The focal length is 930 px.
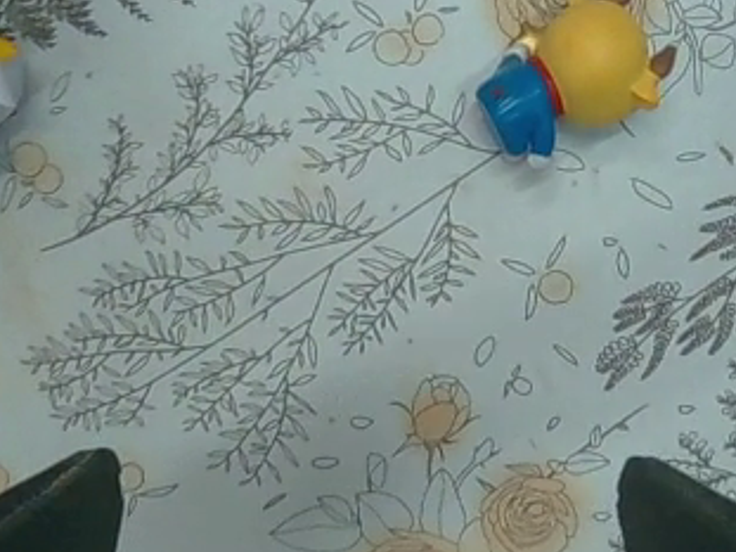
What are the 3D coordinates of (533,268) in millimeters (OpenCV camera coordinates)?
(45, -2, 251)

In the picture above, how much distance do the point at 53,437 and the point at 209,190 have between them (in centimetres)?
8.5

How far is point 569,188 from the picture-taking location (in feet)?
0.817

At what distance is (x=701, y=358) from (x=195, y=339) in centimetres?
13.9

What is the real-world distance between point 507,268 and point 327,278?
4.9 centimetres

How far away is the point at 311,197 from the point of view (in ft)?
0.839

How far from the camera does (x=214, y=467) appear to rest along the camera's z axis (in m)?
0.262

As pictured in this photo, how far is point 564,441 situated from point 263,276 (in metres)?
0.095

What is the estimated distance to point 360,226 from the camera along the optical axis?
0.255 metres

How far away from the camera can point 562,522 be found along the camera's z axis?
25.3cm

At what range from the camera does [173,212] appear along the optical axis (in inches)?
10.22

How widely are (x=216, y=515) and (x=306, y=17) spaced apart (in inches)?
5.50

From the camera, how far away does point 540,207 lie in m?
0.250

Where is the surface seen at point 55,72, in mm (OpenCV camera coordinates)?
(-86, -55, 261)

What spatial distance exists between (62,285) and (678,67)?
0.177m

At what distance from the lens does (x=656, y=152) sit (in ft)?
0.808

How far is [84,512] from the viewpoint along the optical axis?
0.130 meters

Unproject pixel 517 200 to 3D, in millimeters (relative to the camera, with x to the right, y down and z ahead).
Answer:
(40, -20, 250)
